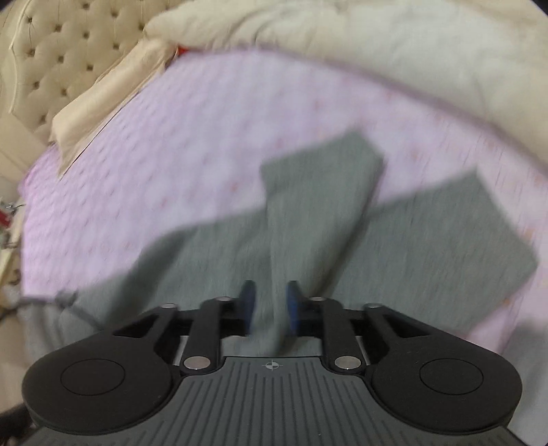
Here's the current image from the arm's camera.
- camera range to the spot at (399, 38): 28 centimetres
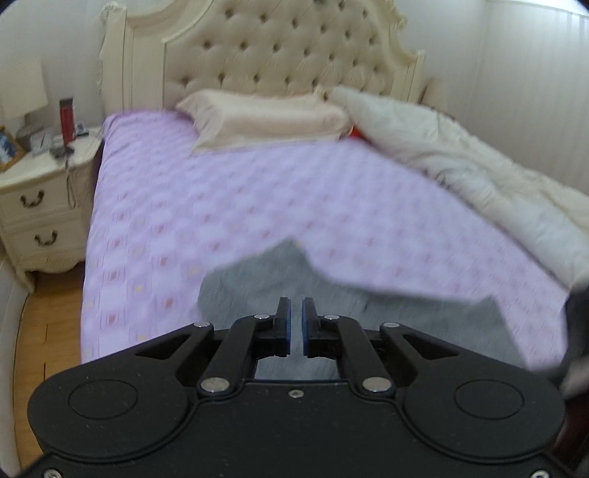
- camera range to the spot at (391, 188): 72 centimetres
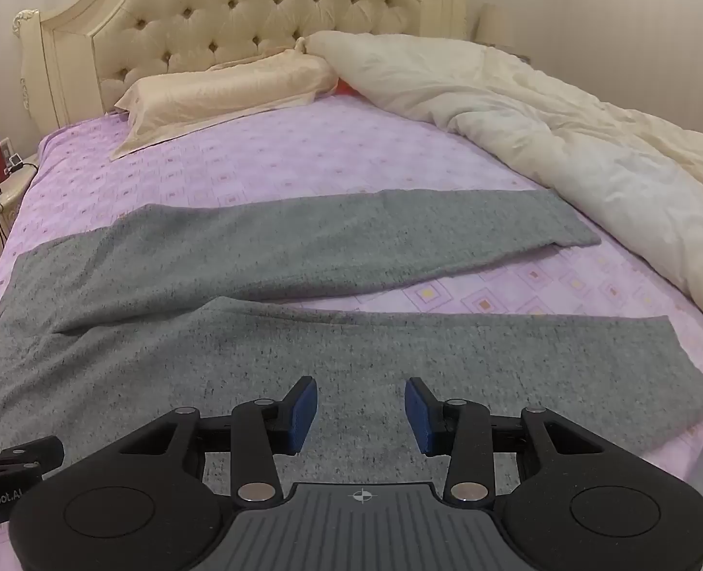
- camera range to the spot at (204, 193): 51 centimetres
